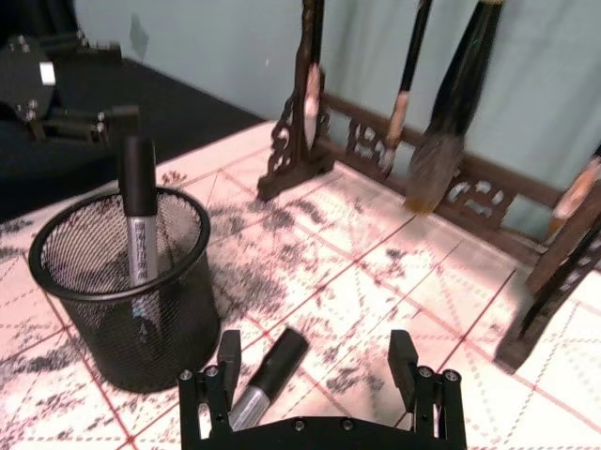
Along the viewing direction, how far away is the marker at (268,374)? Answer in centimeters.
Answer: 22.4 cm.
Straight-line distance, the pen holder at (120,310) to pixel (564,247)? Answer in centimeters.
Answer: 25.5 cm.
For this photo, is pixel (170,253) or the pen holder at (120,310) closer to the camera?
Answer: The pen holder at (120,310).
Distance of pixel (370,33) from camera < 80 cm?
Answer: Yes.
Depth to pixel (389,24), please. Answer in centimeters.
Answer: 36.7 cm.
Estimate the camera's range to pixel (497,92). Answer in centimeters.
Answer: 32.7 cm.
